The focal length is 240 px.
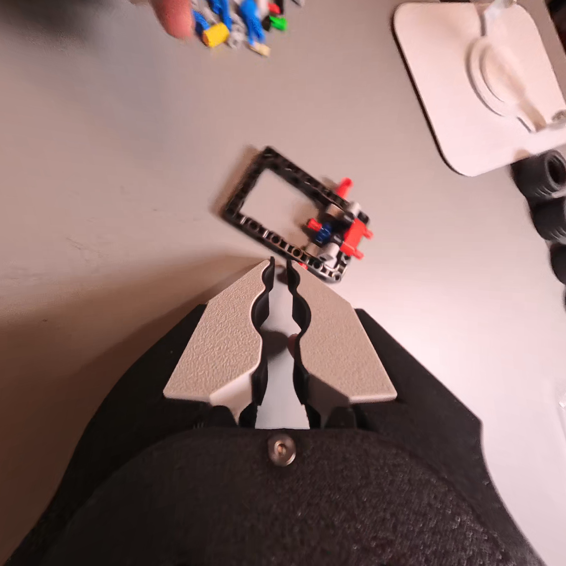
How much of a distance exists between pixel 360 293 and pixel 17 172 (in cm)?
21.0

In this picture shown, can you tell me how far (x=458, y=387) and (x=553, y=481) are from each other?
0.141 m

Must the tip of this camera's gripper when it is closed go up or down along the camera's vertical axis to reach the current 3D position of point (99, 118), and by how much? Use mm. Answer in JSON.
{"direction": "up", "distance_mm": 79}

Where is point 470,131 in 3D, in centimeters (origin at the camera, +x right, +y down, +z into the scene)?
(18.0, -14.5, 22.7)

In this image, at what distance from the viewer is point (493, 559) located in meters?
0.037

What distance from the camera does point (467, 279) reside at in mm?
210

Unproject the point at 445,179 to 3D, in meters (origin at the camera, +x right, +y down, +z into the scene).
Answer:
(0.147, -0.093, 0.215)

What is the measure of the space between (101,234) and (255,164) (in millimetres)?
99

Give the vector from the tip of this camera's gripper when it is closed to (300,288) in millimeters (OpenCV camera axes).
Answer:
(8, 17, -46)

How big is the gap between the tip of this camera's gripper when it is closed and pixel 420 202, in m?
0.139

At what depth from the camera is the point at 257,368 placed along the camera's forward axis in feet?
0.231

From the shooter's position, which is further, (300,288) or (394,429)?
(300,288)

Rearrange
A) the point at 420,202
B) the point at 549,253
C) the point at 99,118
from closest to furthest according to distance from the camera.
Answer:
the point at 99,118
the point at 420,202
the point at 549,253

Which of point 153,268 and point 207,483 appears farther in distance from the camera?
point 153,268

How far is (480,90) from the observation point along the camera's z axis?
23.0cm

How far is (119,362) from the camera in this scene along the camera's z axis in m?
0.126

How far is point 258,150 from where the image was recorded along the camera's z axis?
0.533 feet

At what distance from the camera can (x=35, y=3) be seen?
0.131 m

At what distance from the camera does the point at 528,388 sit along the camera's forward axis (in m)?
0.219

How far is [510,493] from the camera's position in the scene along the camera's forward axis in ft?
0.649

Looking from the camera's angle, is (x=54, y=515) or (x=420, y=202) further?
(x=420, y=202)

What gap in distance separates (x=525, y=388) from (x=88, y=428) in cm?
31.9

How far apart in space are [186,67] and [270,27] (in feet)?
0.239

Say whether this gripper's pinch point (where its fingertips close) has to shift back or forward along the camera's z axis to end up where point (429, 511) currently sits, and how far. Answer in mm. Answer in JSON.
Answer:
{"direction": "back", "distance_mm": 111}

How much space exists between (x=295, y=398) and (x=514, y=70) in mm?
382

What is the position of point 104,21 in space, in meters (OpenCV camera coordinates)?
(-0.106, -0.155, 0.141)

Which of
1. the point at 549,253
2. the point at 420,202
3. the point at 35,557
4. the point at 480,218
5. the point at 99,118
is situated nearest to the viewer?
the point at 35,557
